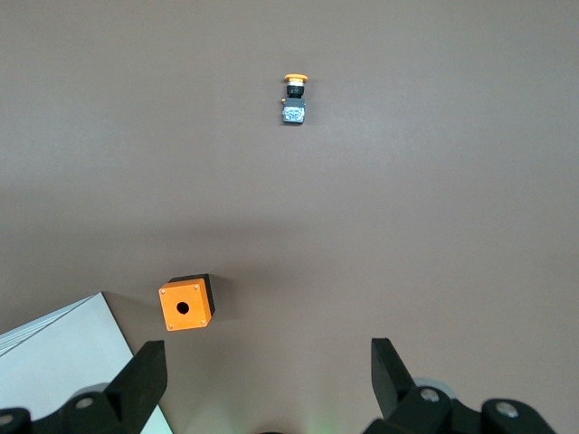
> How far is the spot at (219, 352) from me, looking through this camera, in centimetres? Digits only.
67.9
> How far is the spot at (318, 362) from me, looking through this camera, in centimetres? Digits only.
67.6
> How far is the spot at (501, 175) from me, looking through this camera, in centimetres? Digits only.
61.3
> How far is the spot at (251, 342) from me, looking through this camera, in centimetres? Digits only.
67.4
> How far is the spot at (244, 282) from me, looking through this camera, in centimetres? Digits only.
65.6
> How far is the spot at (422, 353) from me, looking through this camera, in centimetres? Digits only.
66.7
